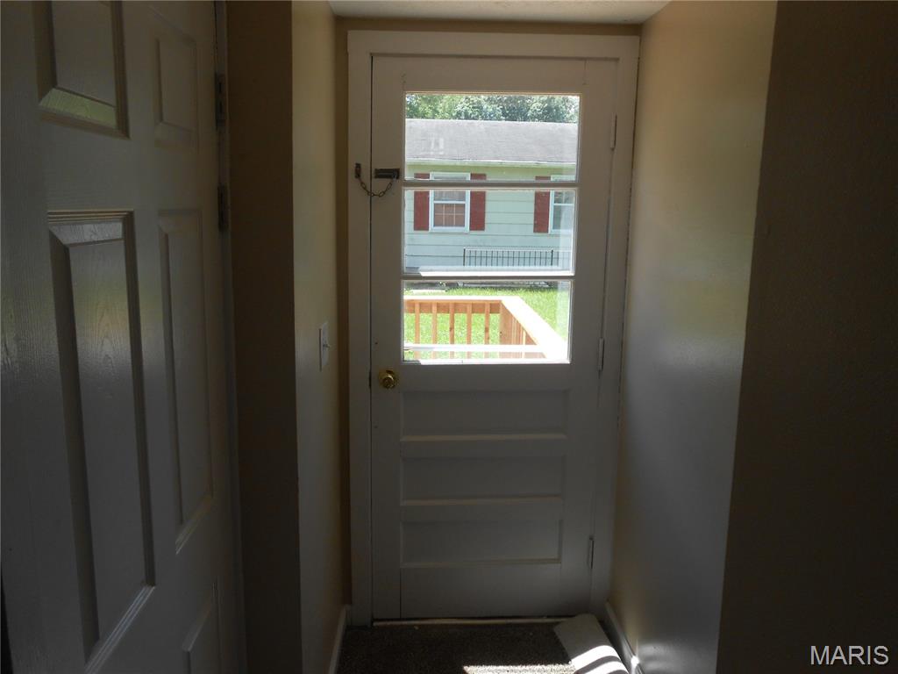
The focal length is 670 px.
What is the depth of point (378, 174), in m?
2.213
